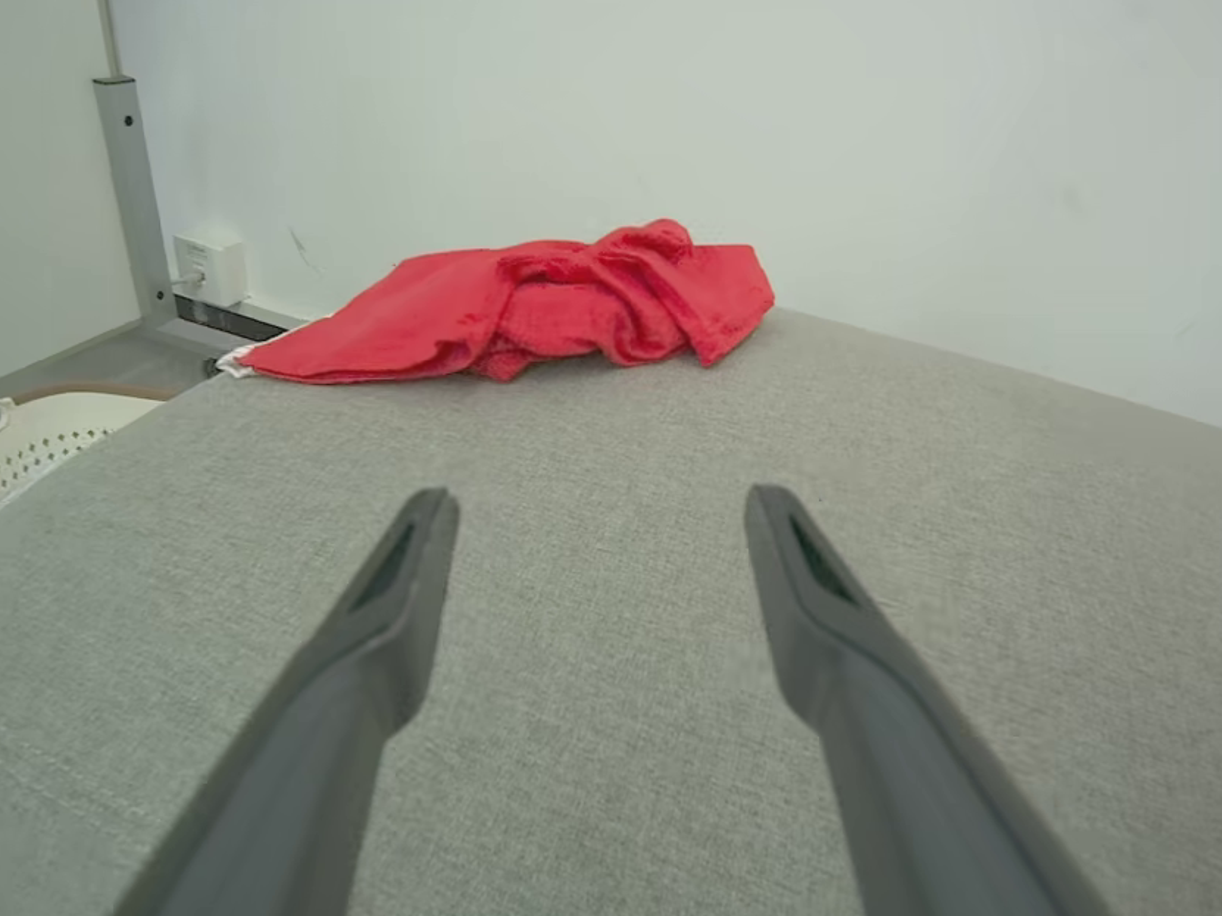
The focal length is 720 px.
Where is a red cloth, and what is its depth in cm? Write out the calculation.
Position in the image: (633, 296)
Edges: (501, 250), (510, 378)
Apparent span = sqrt((510 - 501)**2 + (378 - 250)**2) = 128 px
Actual span ~ 6.2 cm
Distance = focal length * actual span / apparent span = 720 * 6.2 / 128 = 34.9 cm
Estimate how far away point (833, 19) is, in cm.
64.1
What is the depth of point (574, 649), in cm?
22.8
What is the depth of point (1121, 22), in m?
0.57
